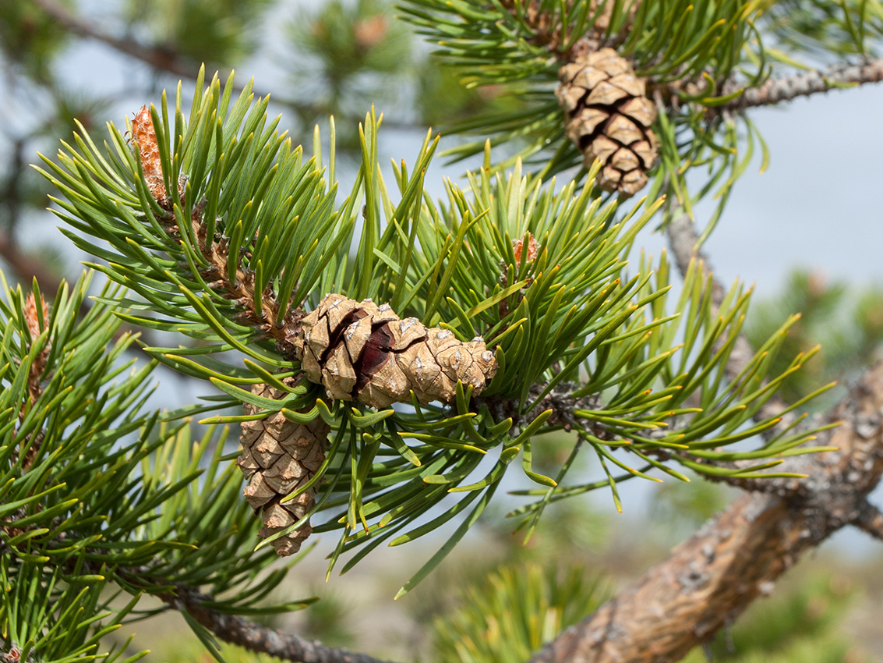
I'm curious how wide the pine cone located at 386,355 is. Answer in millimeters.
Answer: approximately 23 millimeters
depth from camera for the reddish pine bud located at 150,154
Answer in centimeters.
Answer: approximately 24.7 centimeters
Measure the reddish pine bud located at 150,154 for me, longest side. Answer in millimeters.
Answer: approximately 25 millimeters
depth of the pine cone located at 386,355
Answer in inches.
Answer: approximately 9.6 inches
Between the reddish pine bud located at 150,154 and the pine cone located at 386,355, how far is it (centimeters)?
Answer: approximately 7.6 centimeters
